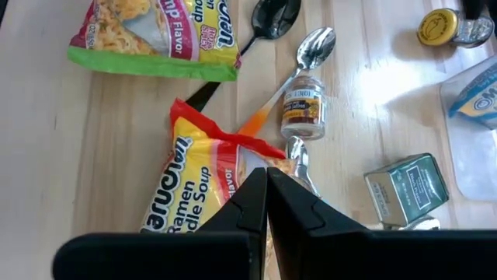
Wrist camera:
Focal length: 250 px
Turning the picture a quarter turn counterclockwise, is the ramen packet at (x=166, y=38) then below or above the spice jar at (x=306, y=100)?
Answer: Below.
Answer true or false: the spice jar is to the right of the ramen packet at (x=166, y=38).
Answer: True.
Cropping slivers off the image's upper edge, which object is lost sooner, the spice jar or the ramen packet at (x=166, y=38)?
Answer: The ramen packet.
